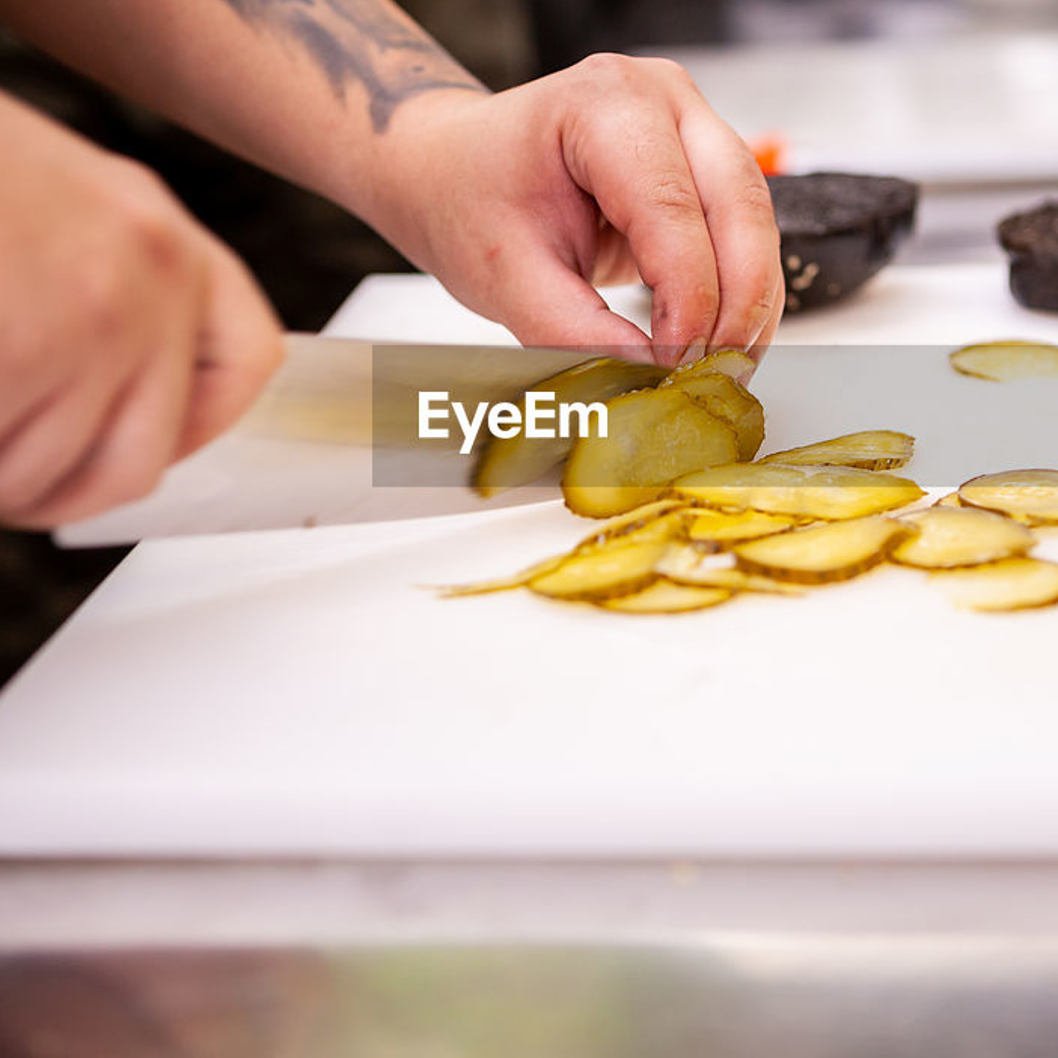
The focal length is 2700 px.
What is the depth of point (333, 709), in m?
0.70
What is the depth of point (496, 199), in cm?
85.6
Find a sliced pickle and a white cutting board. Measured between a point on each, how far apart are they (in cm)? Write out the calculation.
Sliced pickle: pixel (798, 489), depth ≈ 76.5 cm
White cutting board: pixel (791, 684), depth ≈ 69.6 cm
Difference across the image ≈ 4.9 cm
Depth difference = 76.5 − 69.6 = 6.9 cm
Total distance = √(difference across the image² + depth difference²) = √(4.9² + 6.9²) = 8.5 cm
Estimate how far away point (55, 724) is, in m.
0.70
